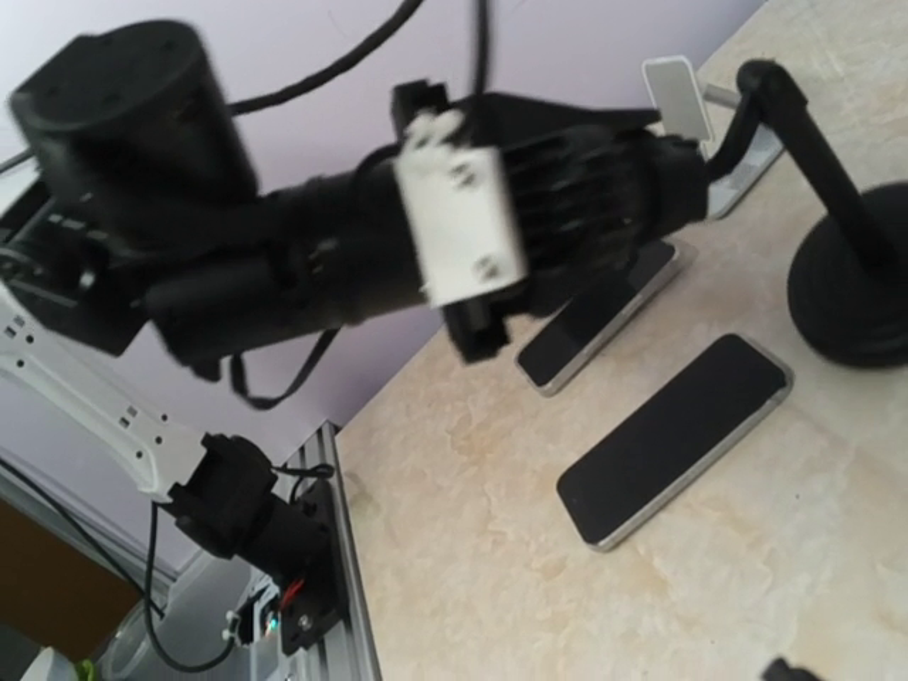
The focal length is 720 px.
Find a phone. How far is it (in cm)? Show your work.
Location: (727, 390)
Edges: (575, 523), (769, 354)
Span in the image = sqrt((769 - 575)^2 + (523 - 354)^2) = 257 px
Real span ≈ 14.6 cm
Distance = focal length * real span / span in the image = 720 * 14.6 / 257 = 40.9 cm
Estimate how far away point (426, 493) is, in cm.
56.8
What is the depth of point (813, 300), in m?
0.37
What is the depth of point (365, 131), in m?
0.72
